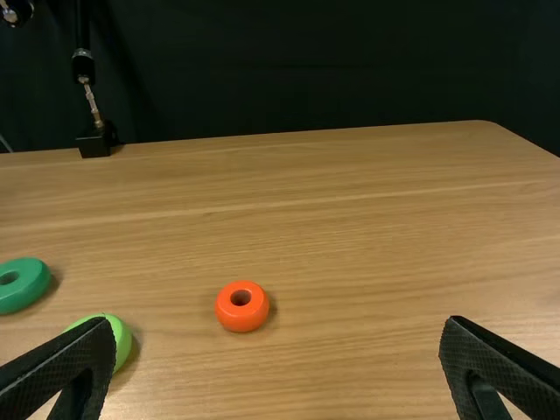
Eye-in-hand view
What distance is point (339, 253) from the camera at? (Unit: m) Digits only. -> 0.342
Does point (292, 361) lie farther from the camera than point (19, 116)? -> no
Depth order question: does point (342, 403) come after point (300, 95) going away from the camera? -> no
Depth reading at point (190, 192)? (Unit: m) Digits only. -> 0.449
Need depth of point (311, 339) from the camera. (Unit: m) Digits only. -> 0.260
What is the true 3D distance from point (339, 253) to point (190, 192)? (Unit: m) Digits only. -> 0.216
